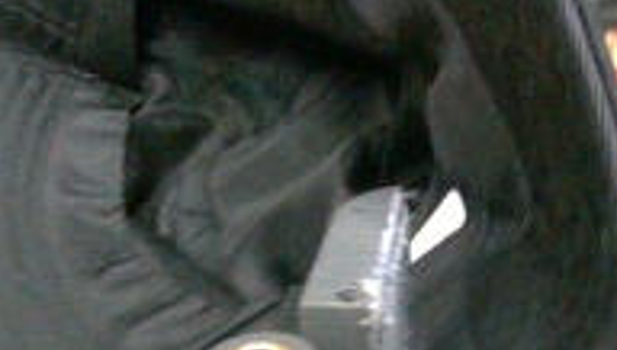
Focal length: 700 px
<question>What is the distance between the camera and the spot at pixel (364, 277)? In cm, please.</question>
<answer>8.2 cm</answer>
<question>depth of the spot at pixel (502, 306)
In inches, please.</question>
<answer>4.8 in</answer>
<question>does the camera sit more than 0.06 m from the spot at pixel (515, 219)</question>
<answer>Yes</answer>
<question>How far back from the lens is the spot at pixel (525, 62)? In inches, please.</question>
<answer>4.0 in</answer>
